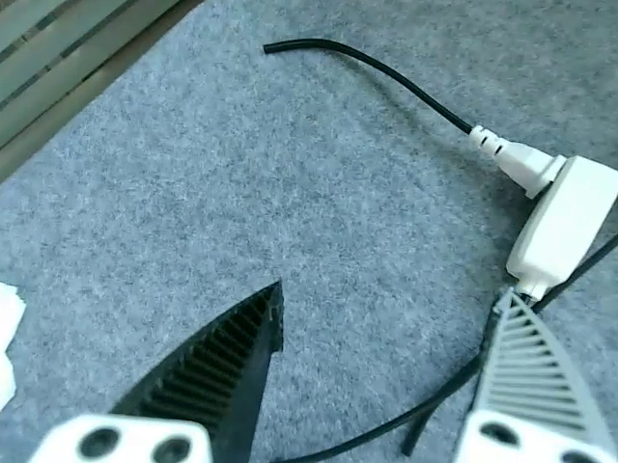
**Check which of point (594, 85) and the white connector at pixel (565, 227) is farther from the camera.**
point (594, 85)

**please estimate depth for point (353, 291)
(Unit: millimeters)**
192

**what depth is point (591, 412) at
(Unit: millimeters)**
78

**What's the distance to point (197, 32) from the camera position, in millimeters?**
242

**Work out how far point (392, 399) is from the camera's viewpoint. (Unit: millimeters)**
179

